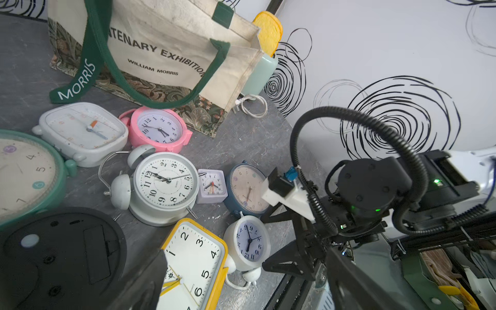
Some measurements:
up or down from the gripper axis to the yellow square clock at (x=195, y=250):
Down
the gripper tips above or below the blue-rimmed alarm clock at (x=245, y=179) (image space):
Below
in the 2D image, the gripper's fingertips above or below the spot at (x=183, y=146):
Below
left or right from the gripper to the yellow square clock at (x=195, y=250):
Left
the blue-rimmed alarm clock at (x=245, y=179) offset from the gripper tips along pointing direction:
28.4 cm
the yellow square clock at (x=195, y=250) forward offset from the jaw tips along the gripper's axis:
12.1 cm
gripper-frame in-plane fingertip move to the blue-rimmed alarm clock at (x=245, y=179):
0.2 cm to the left, 14.3 cm down
